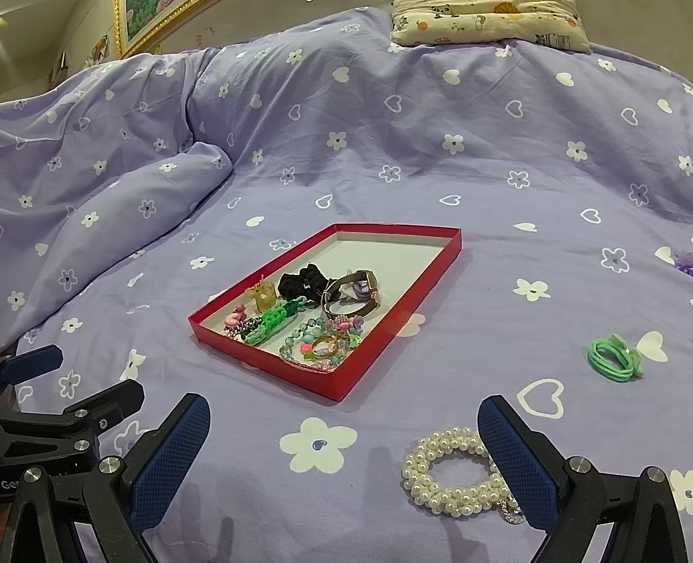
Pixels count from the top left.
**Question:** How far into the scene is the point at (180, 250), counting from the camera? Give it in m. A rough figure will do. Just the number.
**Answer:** 0.57

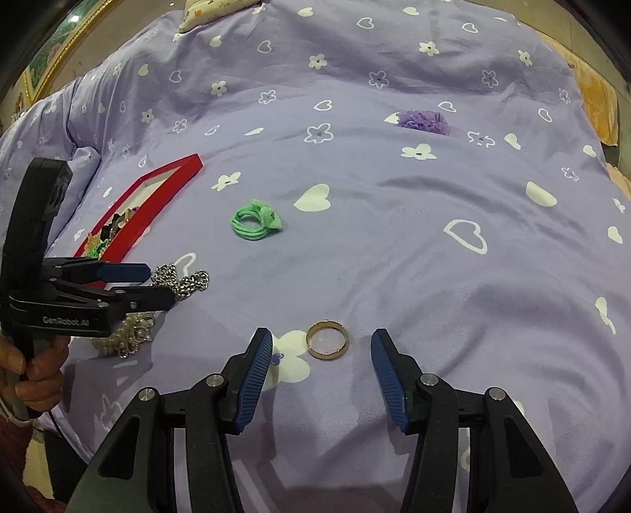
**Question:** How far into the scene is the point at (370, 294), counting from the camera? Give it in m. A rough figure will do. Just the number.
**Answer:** 0.14

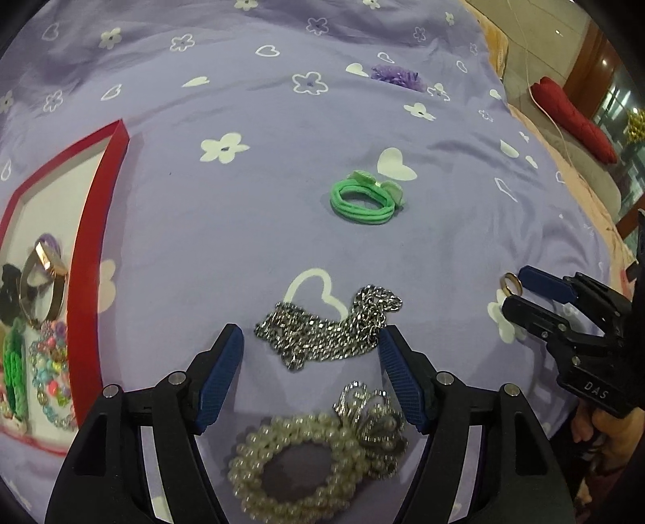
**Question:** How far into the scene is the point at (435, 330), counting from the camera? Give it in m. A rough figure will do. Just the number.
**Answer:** 0.13

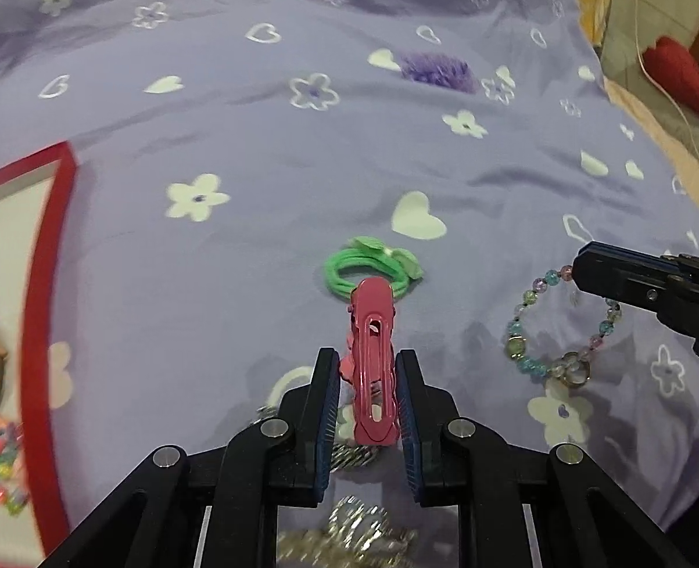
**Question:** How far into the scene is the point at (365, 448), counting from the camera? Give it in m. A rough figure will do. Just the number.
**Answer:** 0.15

